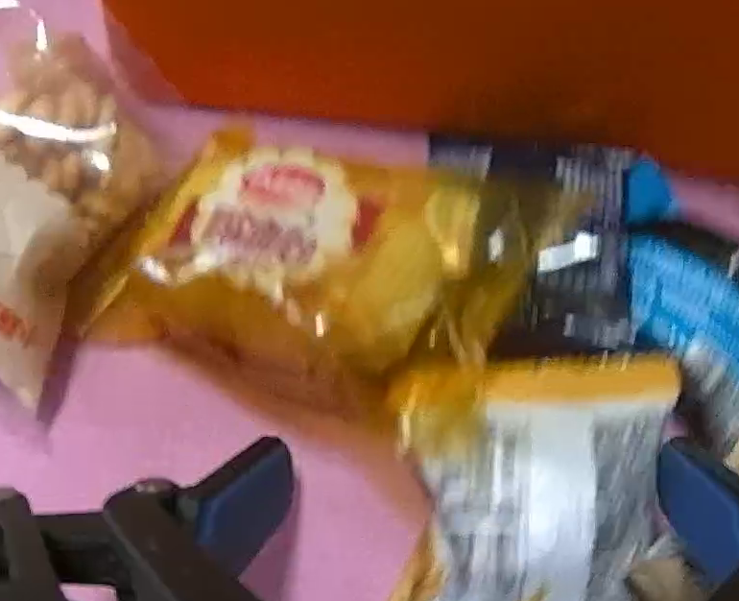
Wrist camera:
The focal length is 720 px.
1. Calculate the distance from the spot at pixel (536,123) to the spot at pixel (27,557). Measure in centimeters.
19.2
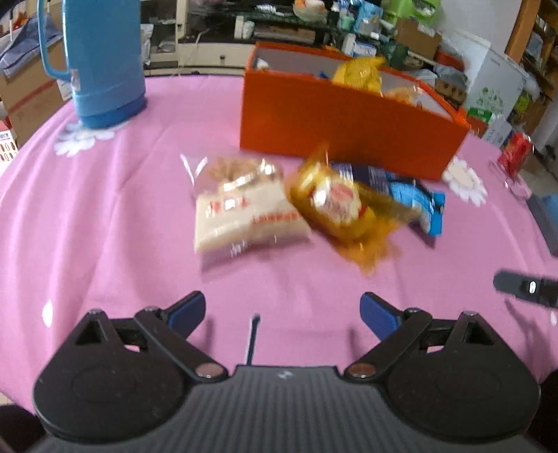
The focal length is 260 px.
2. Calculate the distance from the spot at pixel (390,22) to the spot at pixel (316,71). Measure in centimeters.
165.5
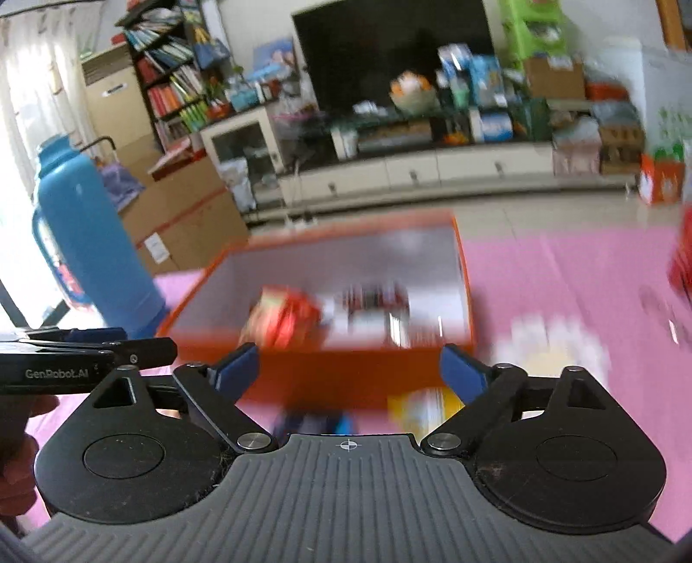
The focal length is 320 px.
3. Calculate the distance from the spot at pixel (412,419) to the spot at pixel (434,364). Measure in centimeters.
4.9
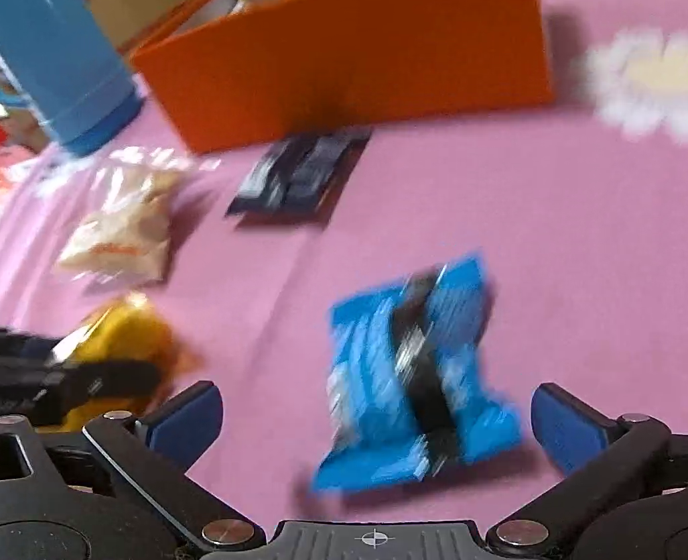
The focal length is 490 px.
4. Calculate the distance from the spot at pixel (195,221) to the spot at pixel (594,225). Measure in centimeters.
24.4
